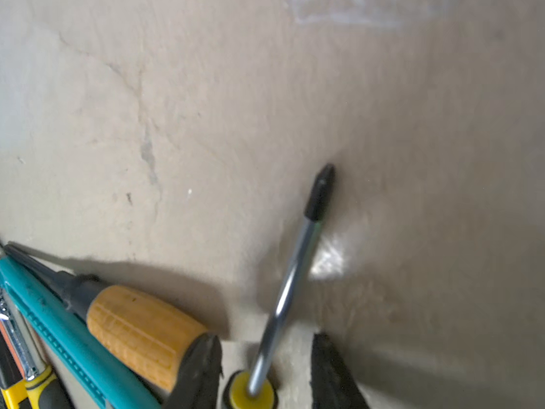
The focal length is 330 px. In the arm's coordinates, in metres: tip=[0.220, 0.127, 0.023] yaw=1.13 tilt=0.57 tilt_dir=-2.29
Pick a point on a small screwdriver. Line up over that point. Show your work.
Small screwdriver: at (292, 267)
Going straight down, the gripper lands at: (271, 346)
Gap right in the picture ≈ 0.006 m
Gap up in the picture ≈ 0.026 m
Picture right, in the arm's axes = (cos(yaw), sin(yaw)) = (cos(1.13), sin(1.13)) = (0.427, 0.904)
Picture up, in the arm's axes = (-sin(yaw), cos(yaw)) = (-0.904, 0.427)
Move = gap right × picture right + gap up × picture up = 0.006 × (0.427, 0.904) + 0.026 × (-0.904, 0.427) = (-0.021, 0.017) m
Goal = tip + move = (0.220, 0.127) + (-0.021, 0.017) = (0.199, 0.144) m
Length of the move = √((-0.021)² + 0.017²) = 0.027 m
Already lined up (within 0.02 m)? 0.027 ≥ 0.02, so no
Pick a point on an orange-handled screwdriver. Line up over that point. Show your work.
Orange-handled screwdriver: at (142, 333)
Going straight down, the gripper lands at: (271, 346)
Gap right in the picture ≈ -0.042 m
Gap up in the picture ≈ -0.005 m, ignoring height (the point only appears above the landing spot because of the viewpoint)
Picture right, in the arm's axes = (cos(yaw), sin(yaw)) = (cos(1.13), sin(1.13)) = (0.427, 0.904)
Picture up, in the arm's axes = (-sin(yaw), cos(yaw)) = (-0.904, 0.427)
Move = gap right × picture right + gap up × picture up = -0.042 × (0.427, 0.904) + (-0.005) × (-0.904, 0.427) = (-0.013, -0.040) m
Goal = tip + move = (0.220, 0.127) + (-0.013, -0.040) = (0.207, 0.087) m
Length of the move = √((-0.013)² + (-0.040)²) = 0.042 m
Already lined up (within 0.02 m)? 0.042 ≥ 0.02, so no
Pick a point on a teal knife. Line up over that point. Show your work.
Teal knife: at (76, 338)
Going straight down, the gripper lands at: (271, 346)
Gap right in the picture ≈ -0.106 m
Gap up in the picture ≈ -0.045 m, ignoring height (the point only appears above the landing spot because of the viewpoint)
Picture right, in the arm's axes = (cos(yaw), sin(yaw)) = (cos(1.13), sin(1.13)) = (0.427, 0.904)
Picture up, in the arm's axes = (-sin(yaw), cos(yaw)) = (-0.904, 0.427)
Move = gap right × picture right + gap up × picture up = -0.106 × (0.427, 0.904) + (-0.045) × (-0.904, 0.427) = (-0.005, -0.115) m
Goal = tip + move = (0.220, 0.127) + (-0.005, -0.115) = (0.215, 0.012) m
Length of the move = √((-0.005)² + (-0.115)²) = 0.115 m
Already lined up (within 0.02 m)? 0.115 ≥ 0.02, so no
